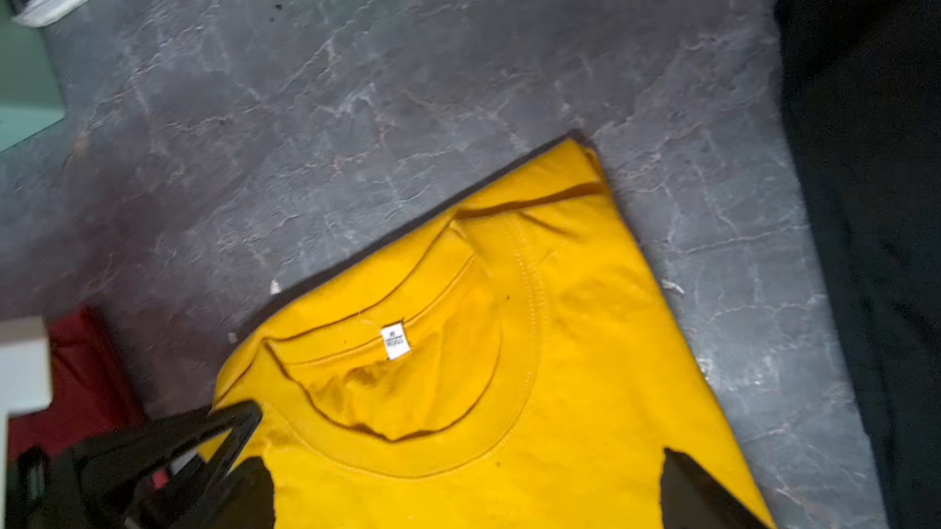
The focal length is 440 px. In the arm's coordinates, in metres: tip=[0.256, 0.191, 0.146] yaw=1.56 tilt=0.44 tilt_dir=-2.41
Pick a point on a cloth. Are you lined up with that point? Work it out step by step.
Cloth: pixel (934, 48)
Going straight down, the gripper lands at: (539, 305)
Gap right in the picture ≈ 0.136 m
Gap up in the picture ≈ 0.104 m
Picture right, in the arm's axes = (cos(yaw), sin(yaw)) = (cos(1.56), sin(1.56)) = (0.011, 1.000)
Picture up, in the arm's axes = (-sin(yaw), cos(yaw)) = (-1.000, 0.011)
Move = gap right · picture right + gap up · picture up = 0.136 · (0.011, 1.000) + 0.104 · (-1.000, 0.011) = (-0.103, 0.137) m
New position = tip + move = (0.256, 0.191) + (-0.103, 0.137) = (0.153, 0.328) m
Length of the move = √((-0.103)² + 0.137²) = 0.171 m
Lined up (within 0.02 m)? 0.171 ≥ 0.02, so no
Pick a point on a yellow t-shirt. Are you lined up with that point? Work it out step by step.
Yellow t-shirt: pixel (463, 463)
Going straight down, the gripper lands at: (539, 305)
Gap right in the picture ≈ -0.040 m
Gap up in the picture ≈ -0.090 m
Picture right, in the arm's axes = (cos(yaw), sin(yaw)) = (cos(1.56), sin(1.56)) = (0.011, 1.000)
Picture up, in the arm's axes = (-sin(yaw), cos(yaw)) = (-1.000, 0.011)
Move = gap right · picture right + gap up · picture up = -0.040 · (0.011, 1.000) + (-0.090) · (-1.000, 0.011) = (0.090, -0.041) m
New position = tip + move = (0.256, 0.191) + (0.090, -0.041) = (0.346, 0.150) m
Length of the move = √(0.090² + (-0.041)²) = 0.099 m
Lined up (within 0.02 m)? 0.099 ≥ 0.02, so no
